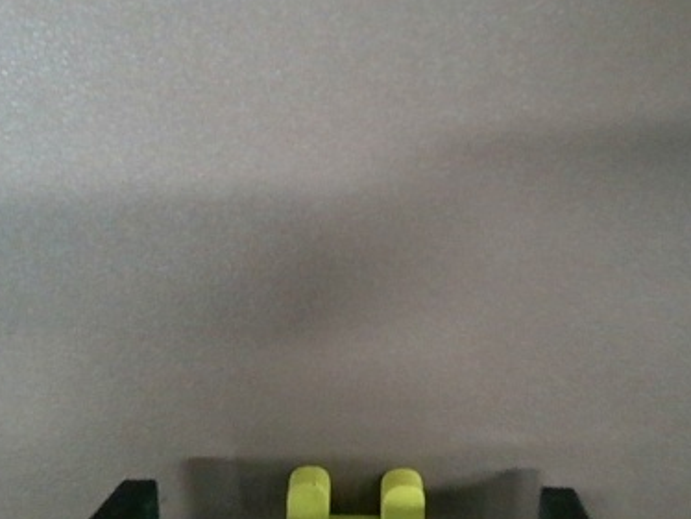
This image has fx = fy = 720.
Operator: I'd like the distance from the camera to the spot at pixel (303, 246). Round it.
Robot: Estimated at 15 centimeters.
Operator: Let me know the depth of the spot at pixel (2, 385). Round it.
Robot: 16 centimeters, roughly.
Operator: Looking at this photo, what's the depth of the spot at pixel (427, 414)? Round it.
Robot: Close to 15 centimeters.
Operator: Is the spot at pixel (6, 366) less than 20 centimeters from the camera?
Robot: yes
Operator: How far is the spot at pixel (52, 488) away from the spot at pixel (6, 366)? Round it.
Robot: That's roughly 3 centimeters.
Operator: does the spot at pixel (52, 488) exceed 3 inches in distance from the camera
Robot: yes
